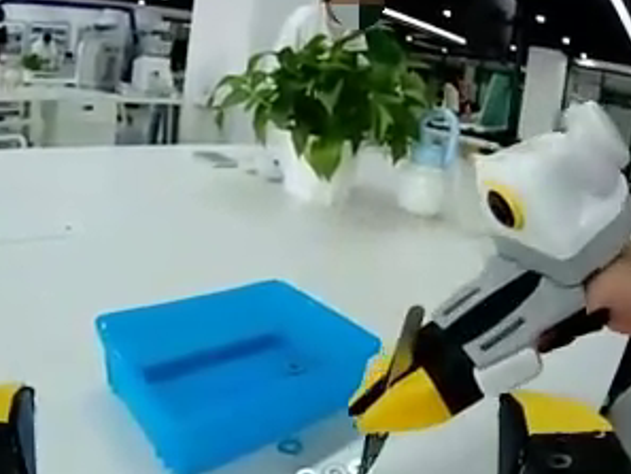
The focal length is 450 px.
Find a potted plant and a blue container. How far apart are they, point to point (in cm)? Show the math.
Potted plant: at (323, 100), depth: about 69.3 cm
Blue container: at (226, 373), depth: about 32.3 cm
Gap across the image: about 29.5 cm
Depth gap = 69.3 - 32.3 = 37.0 cm
Distance = sqrt(gap across the image^2 + depth gap^2) = sqrt(29.5^2 + 37.0^2) = 47.3 cm
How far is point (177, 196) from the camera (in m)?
0.770
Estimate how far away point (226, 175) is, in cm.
97.7
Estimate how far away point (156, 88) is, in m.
3.661
